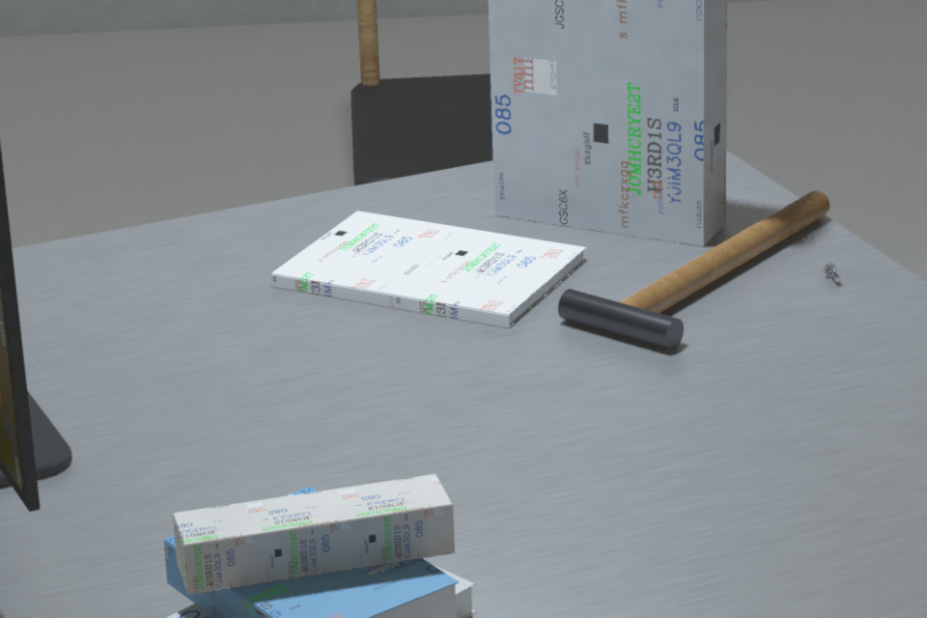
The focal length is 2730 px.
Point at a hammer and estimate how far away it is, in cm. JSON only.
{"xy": [688, 279], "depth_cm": 233.3}
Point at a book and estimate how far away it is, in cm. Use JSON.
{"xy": [431, 268], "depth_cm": 239.4}
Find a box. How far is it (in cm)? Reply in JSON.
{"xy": [313, 533], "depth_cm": 179.9}
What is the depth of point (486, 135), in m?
3.801
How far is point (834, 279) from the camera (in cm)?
236.0
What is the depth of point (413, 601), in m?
1.782
